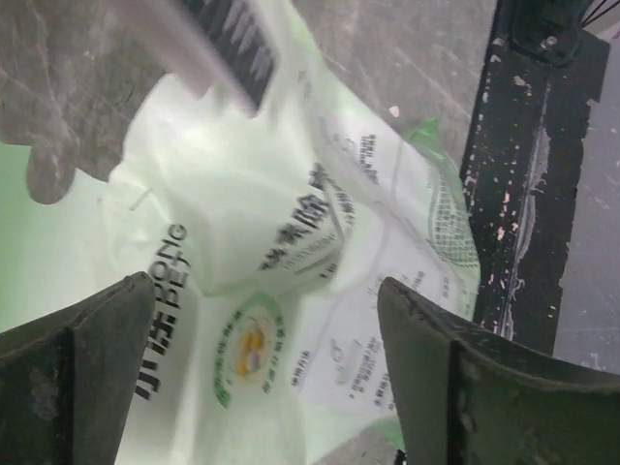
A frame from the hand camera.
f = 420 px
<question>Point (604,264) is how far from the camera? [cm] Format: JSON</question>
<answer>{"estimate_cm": 40.6}</answer>
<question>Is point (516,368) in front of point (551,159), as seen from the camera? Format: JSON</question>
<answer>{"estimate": true}</answer>
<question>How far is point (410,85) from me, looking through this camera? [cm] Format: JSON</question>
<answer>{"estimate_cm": 37.3}</answer>
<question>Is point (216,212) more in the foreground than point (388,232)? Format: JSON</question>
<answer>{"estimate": true}</answer>
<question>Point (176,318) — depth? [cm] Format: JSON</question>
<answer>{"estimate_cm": 14.6}</answer>
